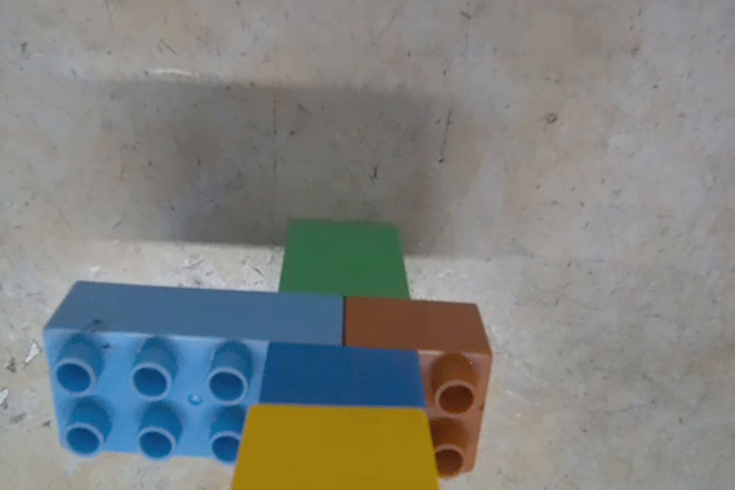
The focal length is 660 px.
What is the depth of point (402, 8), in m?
0.17
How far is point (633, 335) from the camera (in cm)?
20.6
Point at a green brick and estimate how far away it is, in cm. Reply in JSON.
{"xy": [341, 254], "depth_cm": 17.7}
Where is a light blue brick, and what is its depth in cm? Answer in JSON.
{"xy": [157, 353], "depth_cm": 14.0}
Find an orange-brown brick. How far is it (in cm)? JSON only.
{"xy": [432, 328], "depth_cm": 14.6}
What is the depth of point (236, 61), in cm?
17.6
